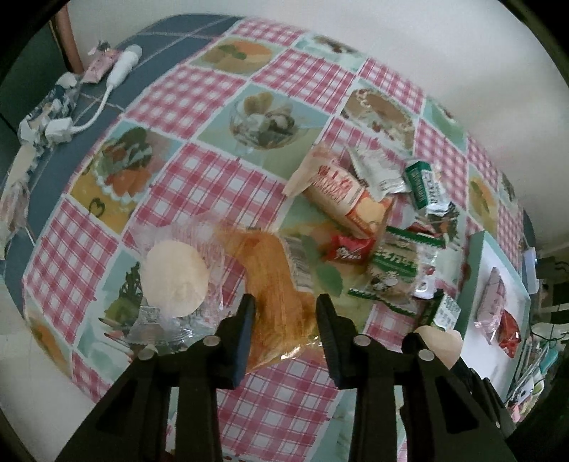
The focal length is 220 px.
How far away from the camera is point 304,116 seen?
228 mm

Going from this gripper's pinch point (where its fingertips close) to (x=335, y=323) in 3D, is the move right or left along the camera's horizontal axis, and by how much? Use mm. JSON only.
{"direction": "right", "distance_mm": 24}

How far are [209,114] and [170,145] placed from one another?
5.9 centimetres

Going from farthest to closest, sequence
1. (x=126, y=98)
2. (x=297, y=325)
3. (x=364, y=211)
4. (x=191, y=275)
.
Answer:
(x=126, y=98) → (x=364, y=211) → (x=191, y=275) → (x=297, y=325)

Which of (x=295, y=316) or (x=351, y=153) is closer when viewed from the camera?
(x=295, y=316)

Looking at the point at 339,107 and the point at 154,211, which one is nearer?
the point at 154,211

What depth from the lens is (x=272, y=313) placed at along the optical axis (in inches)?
4.64

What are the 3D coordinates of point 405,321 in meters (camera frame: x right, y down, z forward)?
(0.129, 0.081, 0.194)

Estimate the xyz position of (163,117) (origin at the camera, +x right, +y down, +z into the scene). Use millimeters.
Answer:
(-143, -151, 199)

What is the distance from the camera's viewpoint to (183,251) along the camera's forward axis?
0.151 metres

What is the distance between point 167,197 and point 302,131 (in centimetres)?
16.0

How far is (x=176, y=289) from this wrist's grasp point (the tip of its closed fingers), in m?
0.074

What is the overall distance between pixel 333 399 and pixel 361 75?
17.13 inches

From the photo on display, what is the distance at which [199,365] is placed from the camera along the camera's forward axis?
6.3 cm

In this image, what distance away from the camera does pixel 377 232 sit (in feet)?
0.604

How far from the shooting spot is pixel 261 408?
5.85 inches

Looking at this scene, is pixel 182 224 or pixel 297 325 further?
pixel 182 224

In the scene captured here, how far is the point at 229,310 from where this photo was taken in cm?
17.1

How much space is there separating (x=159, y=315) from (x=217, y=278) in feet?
0.196

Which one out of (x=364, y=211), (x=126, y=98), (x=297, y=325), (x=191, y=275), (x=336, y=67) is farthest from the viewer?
(x=336, y=67)

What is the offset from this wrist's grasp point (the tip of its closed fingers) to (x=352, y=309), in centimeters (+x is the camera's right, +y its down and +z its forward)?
(6.4, 2.5, 5.8)

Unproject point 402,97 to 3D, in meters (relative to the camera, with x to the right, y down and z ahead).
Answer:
(0.199, -0.246, 0.265)

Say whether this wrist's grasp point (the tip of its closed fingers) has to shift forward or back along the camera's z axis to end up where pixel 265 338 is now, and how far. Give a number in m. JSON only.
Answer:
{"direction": "back", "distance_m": 0.018}

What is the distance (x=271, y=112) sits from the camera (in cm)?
22.2

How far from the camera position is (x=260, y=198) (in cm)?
19.7

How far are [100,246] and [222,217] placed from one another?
131 mm

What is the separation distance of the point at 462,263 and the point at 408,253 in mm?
155
